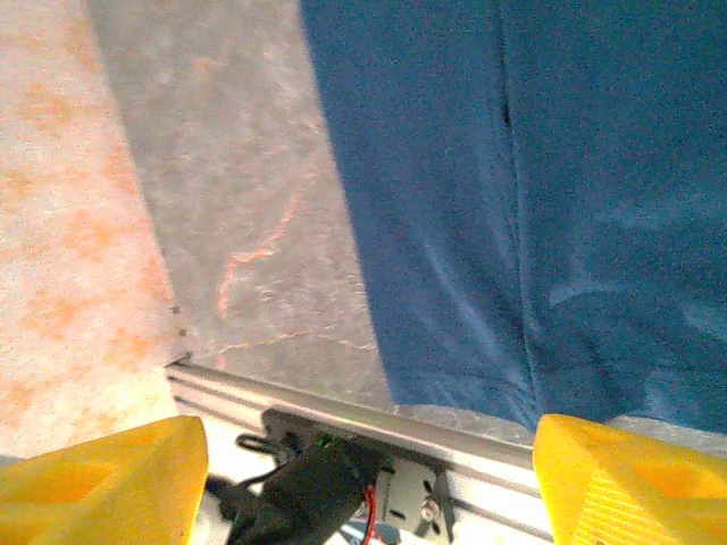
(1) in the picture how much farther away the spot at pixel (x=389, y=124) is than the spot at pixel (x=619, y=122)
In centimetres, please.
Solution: 6.9cm
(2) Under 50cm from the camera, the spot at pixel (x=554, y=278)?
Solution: Yep
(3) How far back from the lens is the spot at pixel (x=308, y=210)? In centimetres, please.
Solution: 30.9cm
